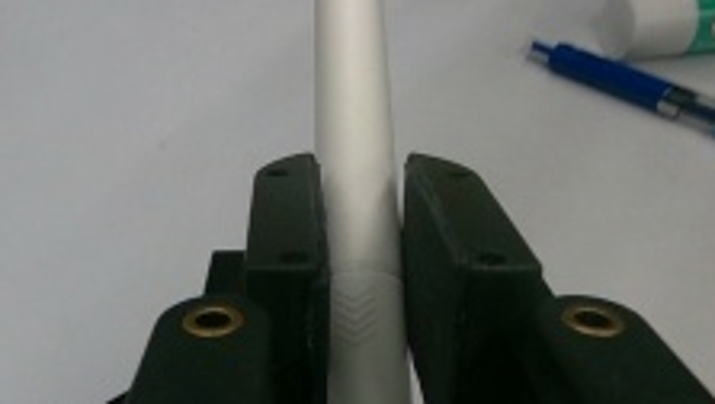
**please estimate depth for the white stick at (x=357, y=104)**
10.1 cm.

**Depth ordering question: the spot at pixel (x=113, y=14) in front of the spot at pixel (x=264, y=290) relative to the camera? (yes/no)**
No.

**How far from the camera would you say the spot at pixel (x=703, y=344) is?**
20.8 cm.

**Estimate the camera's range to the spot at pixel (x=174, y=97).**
25.9 cm.

